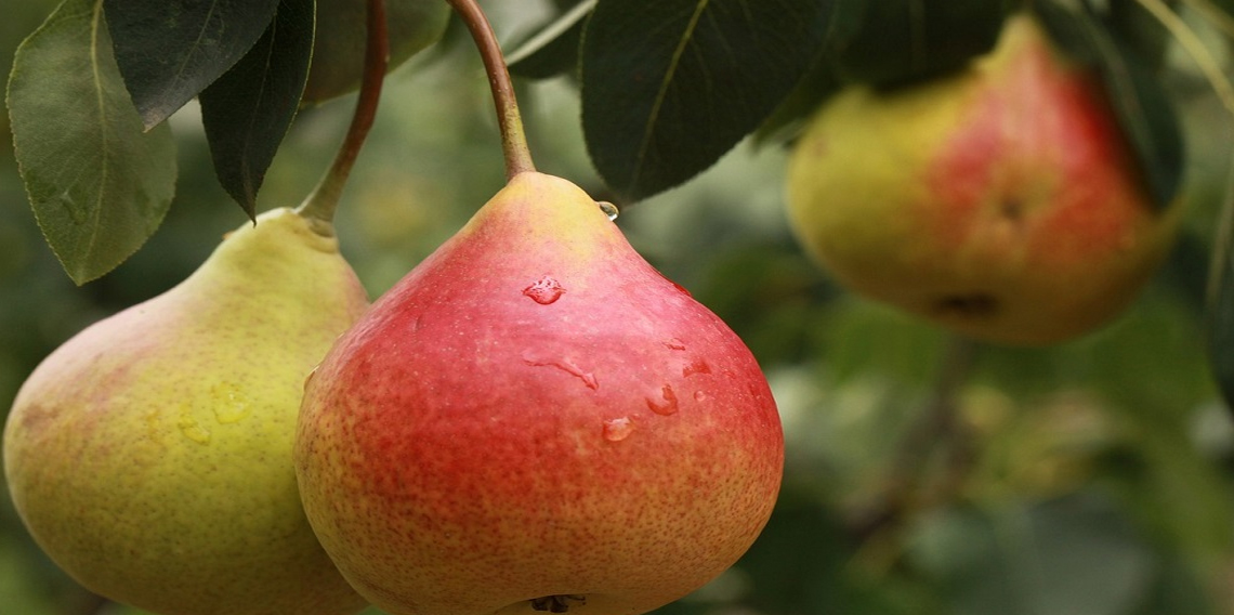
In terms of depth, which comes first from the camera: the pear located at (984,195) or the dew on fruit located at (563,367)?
the dew on fruit
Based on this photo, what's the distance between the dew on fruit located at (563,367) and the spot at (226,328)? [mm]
~65 millimetres
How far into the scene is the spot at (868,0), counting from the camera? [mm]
~427 millimetres
